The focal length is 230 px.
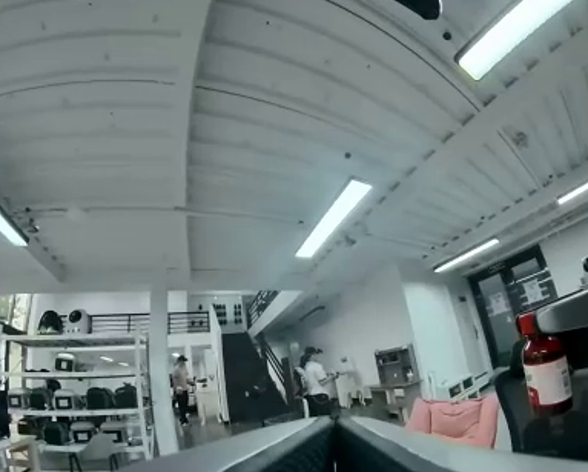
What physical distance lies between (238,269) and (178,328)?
4.548 meters

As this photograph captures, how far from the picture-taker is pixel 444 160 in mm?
2038

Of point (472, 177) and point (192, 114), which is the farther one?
point (472, 177)

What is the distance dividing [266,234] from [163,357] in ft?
7.062

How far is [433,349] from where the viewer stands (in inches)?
126.62

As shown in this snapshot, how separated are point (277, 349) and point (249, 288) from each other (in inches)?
100.18

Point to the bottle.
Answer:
[544, 368]

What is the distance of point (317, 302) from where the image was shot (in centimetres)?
530.0

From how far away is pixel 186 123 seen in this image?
4.880 ft

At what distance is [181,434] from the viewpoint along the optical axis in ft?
10.256

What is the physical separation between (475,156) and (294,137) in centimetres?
186.1

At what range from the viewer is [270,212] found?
2704mm

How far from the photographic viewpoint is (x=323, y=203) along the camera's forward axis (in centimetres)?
265.1

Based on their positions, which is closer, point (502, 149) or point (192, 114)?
point (192, 114)

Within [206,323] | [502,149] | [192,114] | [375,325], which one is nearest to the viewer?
[192,114]

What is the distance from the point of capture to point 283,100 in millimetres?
1655

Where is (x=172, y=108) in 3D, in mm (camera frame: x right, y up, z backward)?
(-833, 900, -1548)

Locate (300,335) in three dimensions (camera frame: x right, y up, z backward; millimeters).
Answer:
(113, -2586, -5691)
